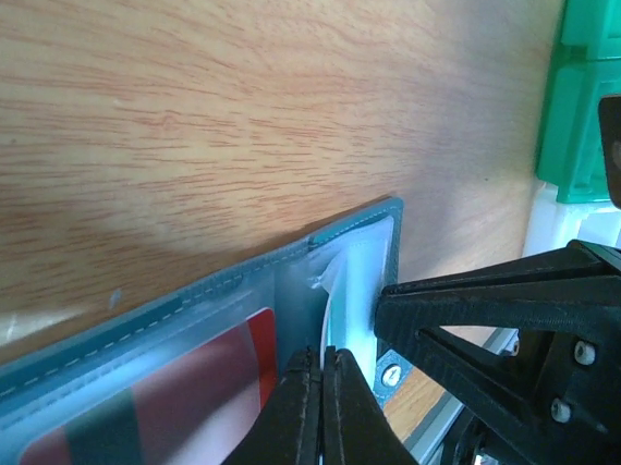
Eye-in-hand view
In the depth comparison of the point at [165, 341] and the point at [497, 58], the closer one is the point at [165, 341].
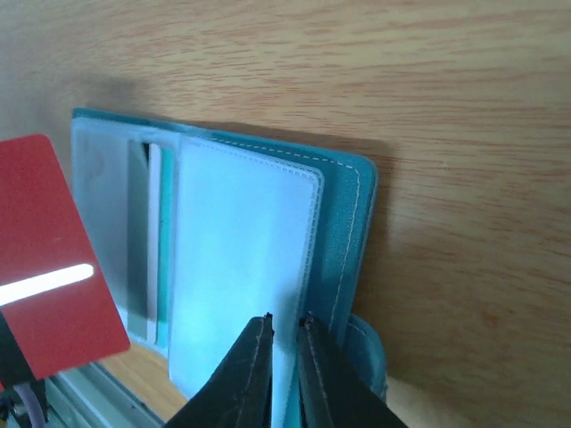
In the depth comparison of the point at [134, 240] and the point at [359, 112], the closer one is the point at [359, 112].
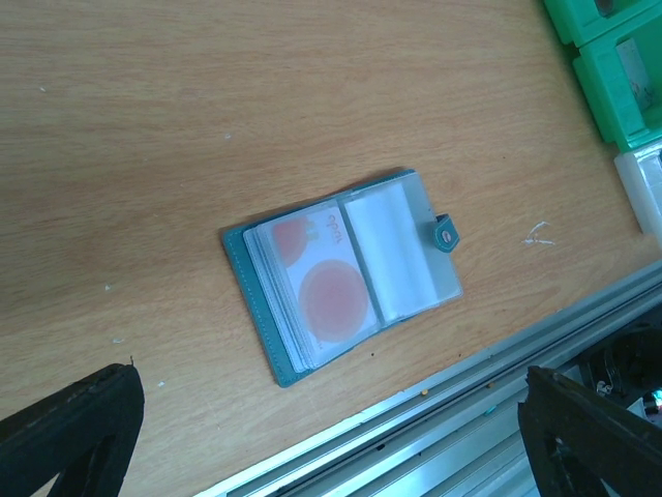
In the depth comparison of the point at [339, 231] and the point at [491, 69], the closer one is the point at [339, 231].
